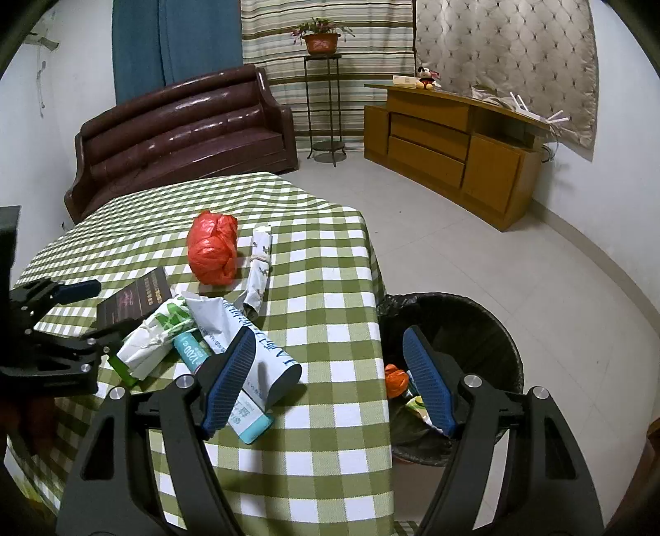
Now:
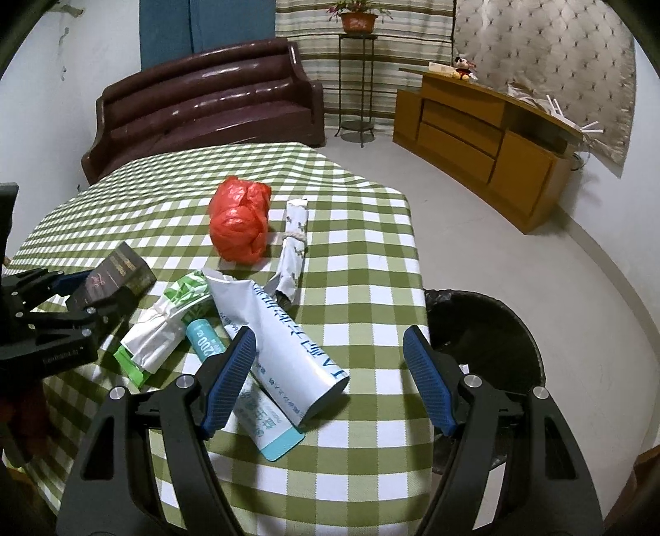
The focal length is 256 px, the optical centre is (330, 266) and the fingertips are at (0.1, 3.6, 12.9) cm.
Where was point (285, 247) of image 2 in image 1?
[252, 268]
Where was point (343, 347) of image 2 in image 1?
[302, 346]
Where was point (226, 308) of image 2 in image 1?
[203, 322]
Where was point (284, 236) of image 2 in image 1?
[251, 259]
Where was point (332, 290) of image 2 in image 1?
[293, 301]
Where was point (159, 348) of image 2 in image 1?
[147, 358]
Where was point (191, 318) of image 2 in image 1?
[177, 332]
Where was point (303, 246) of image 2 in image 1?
[267, 266]
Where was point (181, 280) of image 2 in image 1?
[166, 303]
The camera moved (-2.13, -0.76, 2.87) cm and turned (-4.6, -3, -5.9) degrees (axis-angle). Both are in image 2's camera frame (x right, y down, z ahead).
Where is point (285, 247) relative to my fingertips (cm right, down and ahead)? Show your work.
Match in image 1: (252, 268)
Lens distortion: too large to triangulate
Estimated depth ≈ 17.6 cm
Right of the camera = (x − centre x) × depth ÷ focal length = (285 − 330) × 17.6 ÷ 256 = -3.1 cm
Down from the camera = (y − centre y) × depth ÷ focal length = (247 − 266) × 17.6 ÷ 256 = -1.3 cm
Offset = (right, down, depth) − fingertips = (-3.1, -1.3, 17.6) − (0.1, 3.6, 12.9) = (-3.2, -4.9, 4.7) cm
Is that point where the fingertips would close? no
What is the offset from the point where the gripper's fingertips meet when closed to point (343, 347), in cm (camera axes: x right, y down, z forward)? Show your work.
Match in image 1: (302, 346)
Lens distortion: small
With the camera's turn undone = (302, 346) rotated by (4.6, 3, 5.9) degrees = (309, 321)
Shift in x = 309 − 343 = -34 px
Pixels from centre = 309 − 330 = -21 px
Depth = (focal length × move right − pixels from centre × move ahead) ÷ shift = (256 × (-2.13) − (-21) × 2.87) ÷ (-34) = (-545.28 − (-60.27)) ÷ (-34) = -485.01 ÷ (-34) = 14.3 cm
Right of the camera ≈ 0.7 cm
Down from the camera ≈ 4.7 cm
Offset = (right, down, depth) − fingertips = (0.7, 4.7, 14.3) − (0.1, 3.6, 12.9) = (0.6, 1.1, 1.4) cm
Is that point where the fingertips would close? maybe
